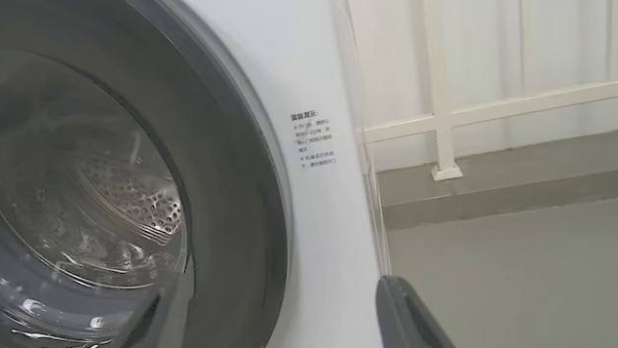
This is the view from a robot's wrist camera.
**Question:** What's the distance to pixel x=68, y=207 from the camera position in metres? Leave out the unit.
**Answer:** 0.478

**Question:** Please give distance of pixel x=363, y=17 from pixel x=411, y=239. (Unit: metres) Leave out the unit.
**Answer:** 0.522

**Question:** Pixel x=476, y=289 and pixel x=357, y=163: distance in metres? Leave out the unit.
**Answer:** 0.637

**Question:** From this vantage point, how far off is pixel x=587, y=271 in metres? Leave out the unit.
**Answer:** 0.897

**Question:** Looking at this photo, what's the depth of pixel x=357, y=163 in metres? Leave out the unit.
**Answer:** 0.389

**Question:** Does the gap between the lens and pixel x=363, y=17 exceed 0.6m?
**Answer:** yes

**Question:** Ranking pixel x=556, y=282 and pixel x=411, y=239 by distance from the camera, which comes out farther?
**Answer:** pixel x=411, y=239

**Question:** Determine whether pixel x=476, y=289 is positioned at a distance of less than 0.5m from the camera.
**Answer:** no

